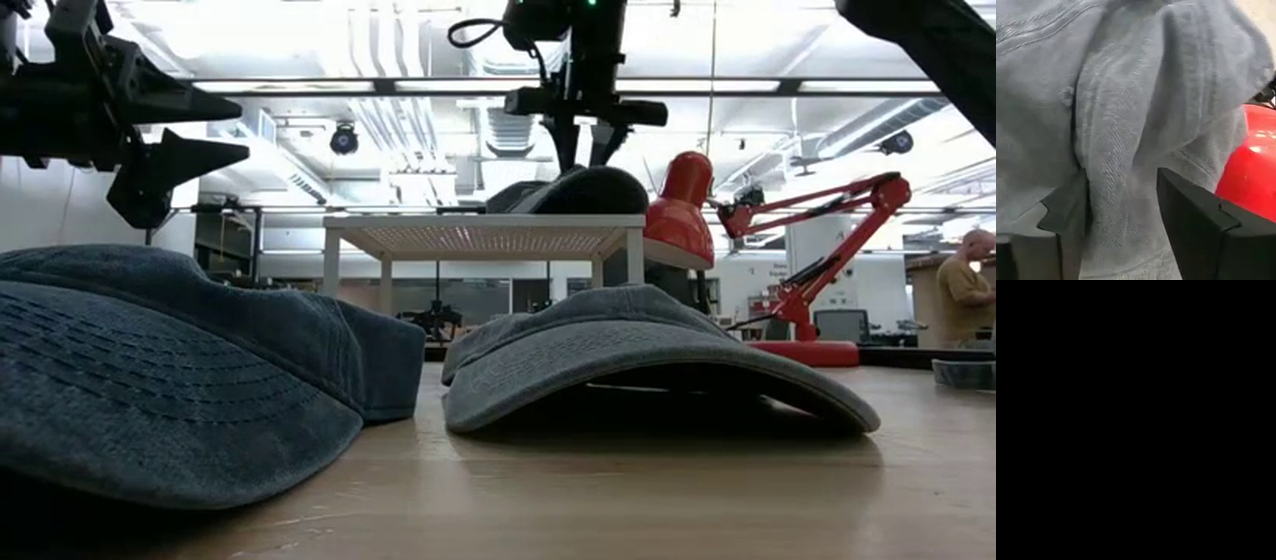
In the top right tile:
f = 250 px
What move do the gripper fingers need, in their own frame, to reach the cloth near column 1113, row 155? [cm] Answer in JSON. Positive means right and up and forward. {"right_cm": -1, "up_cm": 2, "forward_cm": -1}
